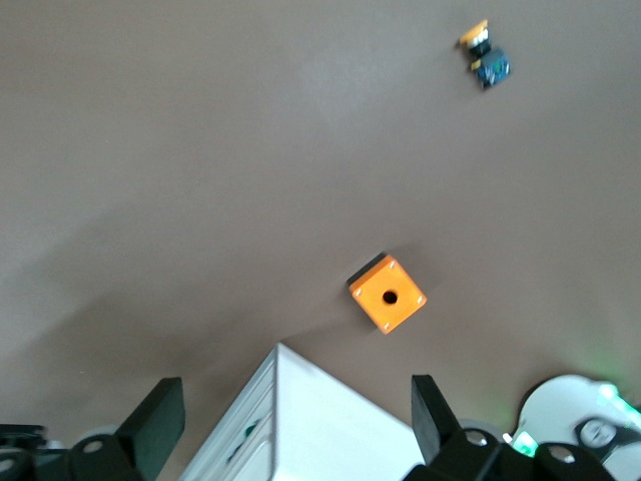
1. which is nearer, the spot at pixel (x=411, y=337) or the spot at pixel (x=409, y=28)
The spot at pixel (x=409, y=28)
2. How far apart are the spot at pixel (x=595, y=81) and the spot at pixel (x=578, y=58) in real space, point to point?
4.2 cm
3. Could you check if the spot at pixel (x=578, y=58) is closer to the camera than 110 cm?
Yes
